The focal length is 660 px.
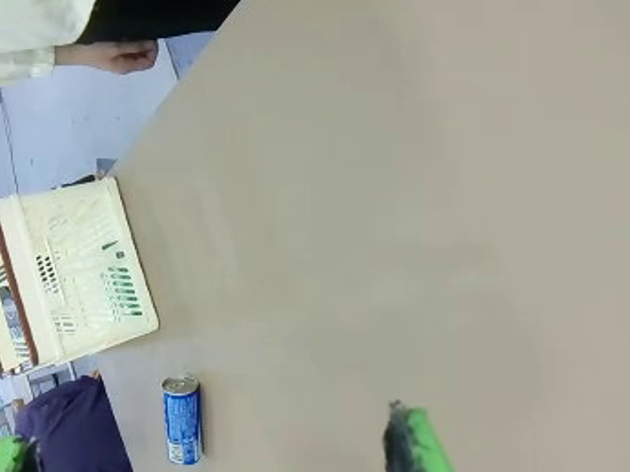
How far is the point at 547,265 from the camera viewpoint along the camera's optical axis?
17.27 inches

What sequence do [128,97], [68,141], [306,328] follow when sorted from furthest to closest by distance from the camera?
[68,141], [128,97], [306,328]

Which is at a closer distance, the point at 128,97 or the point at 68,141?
the point at 128,97

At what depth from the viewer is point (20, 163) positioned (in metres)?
5.12

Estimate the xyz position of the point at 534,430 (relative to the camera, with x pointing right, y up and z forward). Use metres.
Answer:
(0.172, -0.146, 0.470)

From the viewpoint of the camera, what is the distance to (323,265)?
0.64 metres

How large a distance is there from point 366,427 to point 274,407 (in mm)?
166

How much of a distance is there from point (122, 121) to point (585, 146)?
312.7 centimetres

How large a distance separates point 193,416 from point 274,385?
20.8 cm

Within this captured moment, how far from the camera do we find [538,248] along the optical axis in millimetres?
442

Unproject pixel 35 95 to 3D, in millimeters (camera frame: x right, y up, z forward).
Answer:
(-2026, 1054, 4422)

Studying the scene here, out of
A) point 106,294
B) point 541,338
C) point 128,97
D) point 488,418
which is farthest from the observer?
point 128,97

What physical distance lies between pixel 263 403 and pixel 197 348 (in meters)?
0.16

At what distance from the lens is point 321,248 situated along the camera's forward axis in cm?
63.3

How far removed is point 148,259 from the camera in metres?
0.96

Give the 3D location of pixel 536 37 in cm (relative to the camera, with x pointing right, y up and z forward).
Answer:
(14.9, 13.1, 40.6)

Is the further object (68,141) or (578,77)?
(68,141)

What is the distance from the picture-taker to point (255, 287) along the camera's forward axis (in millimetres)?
741

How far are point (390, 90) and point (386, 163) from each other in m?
0.06

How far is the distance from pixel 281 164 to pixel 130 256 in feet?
1.39

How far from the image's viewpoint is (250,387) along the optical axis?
2.604 ft

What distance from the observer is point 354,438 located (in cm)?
64.8

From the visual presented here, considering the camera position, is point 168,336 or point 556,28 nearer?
point 556,28
